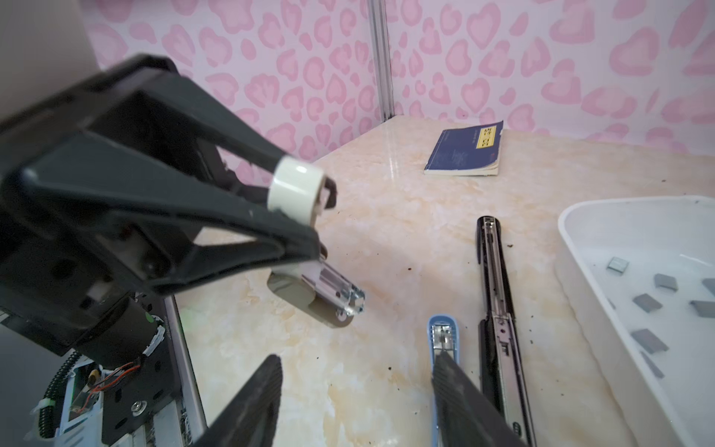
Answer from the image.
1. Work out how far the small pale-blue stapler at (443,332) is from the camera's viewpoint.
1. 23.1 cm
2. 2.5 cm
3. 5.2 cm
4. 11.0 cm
1. 23.1 cm
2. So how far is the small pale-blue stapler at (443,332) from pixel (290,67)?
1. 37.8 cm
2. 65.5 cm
2. 65.5 cm
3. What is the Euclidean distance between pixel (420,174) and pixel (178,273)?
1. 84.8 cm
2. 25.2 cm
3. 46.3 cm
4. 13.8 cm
3. 46.3 cm
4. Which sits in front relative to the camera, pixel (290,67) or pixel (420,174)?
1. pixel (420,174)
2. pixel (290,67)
1. pixel (420,174)
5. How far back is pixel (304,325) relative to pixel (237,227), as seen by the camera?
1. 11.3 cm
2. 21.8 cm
2. 21.8 cm
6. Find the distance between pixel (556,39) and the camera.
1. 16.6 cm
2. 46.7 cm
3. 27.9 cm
2. 46.7 cm
